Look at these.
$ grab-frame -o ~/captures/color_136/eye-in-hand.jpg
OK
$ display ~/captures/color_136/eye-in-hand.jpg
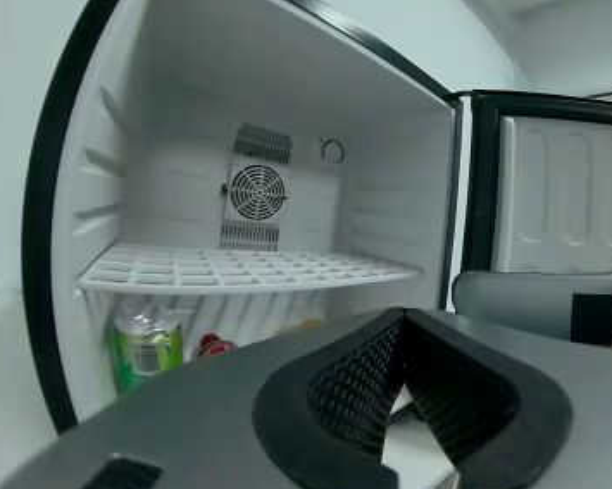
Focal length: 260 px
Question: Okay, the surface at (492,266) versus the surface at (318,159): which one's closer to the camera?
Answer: The surface at (492,266).

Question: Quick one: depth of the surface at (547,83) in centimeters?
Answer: ~136.1 centimeters.

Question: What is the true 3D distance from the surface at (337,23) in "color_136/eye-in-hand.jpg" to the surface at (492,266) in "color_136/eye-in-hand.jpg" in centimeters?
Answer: ~31.9 centimeters.

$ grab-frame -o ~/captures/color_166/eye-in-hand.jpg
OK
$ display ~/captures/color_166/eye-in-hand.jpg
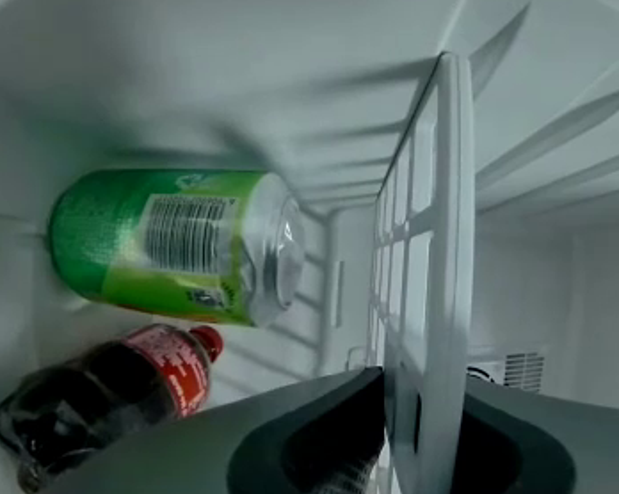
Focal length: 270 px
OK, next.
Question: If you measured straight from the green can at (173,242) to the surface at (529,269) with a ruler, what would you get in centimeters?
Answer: ~27.0 centimeters.

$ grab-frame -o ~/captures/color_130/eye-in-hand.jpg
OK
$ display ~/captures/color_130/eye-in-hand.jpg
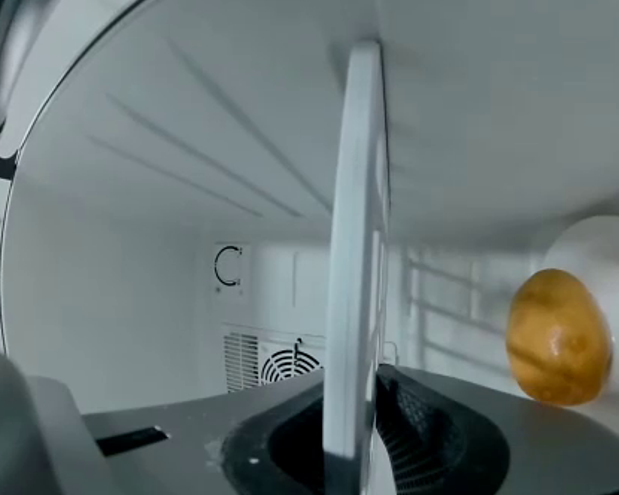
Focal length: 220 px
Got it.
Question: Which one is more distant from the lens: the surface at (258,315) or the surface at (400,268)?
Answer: The surface at (258,315).

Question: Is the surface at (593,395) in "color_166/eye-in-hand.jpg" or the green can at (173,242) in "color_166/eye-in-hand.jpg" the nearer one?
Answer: The green can at (173,242) in "color_166/eye-in-hand.jpg".

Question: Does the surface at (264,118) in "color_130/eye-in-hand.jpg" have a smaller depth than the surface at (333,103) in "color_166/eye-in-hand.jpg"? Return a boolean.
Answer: False

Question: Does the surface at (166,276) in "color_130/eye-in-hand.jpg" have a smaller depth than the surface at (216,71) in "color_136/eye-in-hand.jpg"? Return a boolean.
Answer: True

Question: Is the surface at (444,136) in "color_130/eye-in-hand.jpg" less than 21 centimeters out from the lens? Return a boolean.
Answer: True

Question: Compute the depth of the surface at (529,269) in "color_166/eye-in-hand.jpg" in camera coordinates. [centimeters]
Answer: ~19.5 centimeters.

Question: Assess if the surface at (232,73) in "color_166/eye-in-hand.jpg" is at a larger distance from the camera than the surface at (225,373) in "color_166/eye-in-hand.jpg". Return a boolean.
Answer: False

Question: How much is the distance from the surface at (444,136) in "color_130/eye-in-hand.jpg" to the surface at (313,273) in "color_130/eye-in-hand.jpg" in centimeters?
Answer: ~17.4 centimeters.

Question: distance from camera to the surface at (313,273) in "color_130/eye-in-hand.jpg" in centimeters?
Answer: ~23.0 centimeters.

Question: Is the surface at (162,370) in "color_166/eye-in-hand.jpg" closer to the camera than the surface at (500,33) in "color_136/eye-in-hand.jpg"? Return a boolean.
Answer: True

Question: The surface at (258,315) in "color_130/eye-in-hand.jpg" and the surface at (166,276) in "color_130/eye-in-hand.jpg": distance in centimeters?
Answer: ~10.9 centimeters.

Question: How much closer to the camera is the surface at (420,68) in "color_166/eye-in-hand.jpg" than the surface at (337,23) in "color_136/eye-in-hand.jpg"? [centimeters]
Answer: 11.7 centimeters.

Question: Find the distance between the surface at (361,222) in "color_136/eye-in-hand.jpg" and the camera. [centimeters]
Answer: ~44.5 centimeters.

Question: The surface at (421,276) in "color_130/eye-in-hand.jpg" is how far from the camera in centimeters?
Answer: ~19.3 centimeters.

